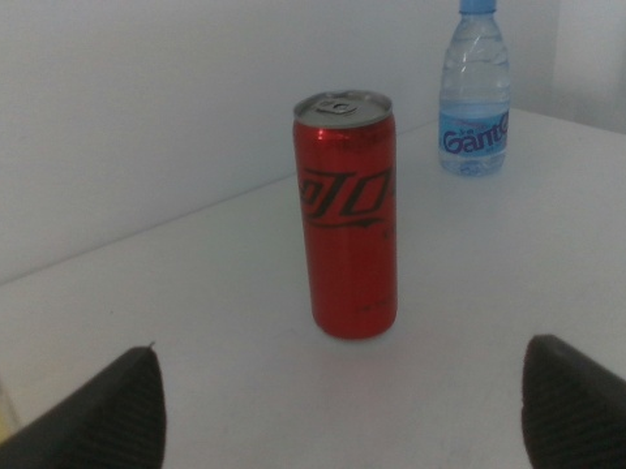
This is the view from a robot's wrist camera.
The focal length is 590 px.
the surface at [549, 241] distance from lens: 45.9 cm
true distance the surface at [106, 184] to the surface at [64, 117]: 6.7 cm
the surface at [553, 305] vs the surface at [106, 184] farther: the surface at [106, 184]
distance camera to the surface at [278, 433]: 32.6 cm
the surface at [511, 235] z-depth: 47.4 cm
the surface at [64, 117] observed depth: 47.2 cm
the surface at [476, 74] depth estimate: 51.9 cm
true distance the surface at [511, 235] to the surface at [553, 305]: 9.4 cm
